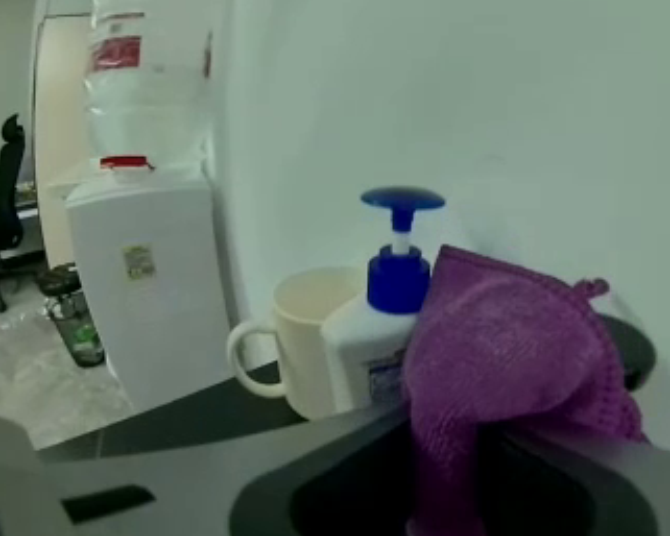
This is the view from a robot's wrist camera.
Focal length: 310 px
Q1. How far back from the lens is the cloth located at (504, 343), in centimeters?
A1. 8.2 centimeters

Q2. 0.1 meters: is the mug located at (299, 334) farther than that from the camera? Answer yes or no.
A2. Yes

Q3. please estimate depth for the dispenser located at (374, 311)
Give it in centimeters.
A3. 14.8 centimeters

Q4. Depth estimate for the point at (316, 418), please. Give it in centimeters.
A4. 21.6 centimeters

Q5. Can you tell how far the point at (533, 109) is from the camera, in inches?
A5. 4.4 inches

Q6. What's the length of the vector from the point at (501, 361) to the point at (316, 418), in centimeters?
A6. 16.8 centimeters

